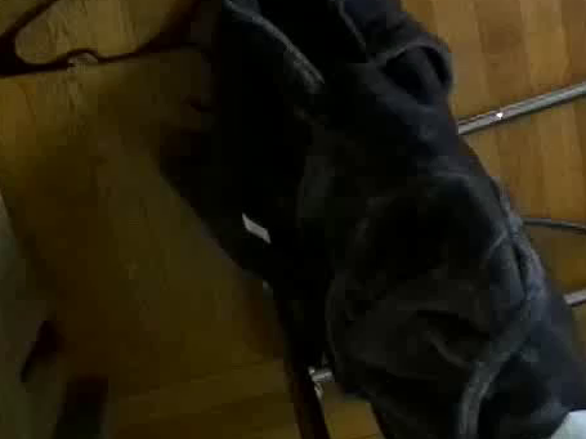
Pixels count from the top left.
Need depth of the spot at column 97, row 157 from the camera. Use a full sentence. The spot at column 97, row 157 lies at roughly 1.202 m from the camera.
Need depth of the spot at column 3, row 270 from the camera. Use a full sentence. The spot at column 3, row 270 lies at roughly 1.004 m from the camera.
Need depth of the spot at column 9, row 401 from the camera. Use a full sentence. The spot at column 9, row 401 lies at roughly 0.880 m from the camera.
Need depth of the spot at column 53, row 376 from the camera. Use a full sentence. The spot at column 53, row 376 lies at roughly 1.182 m from the camera.
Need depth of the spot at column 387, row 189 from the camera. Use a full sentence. The spot at column 387, row 189 lies at roughly 0.702 m from the camera.
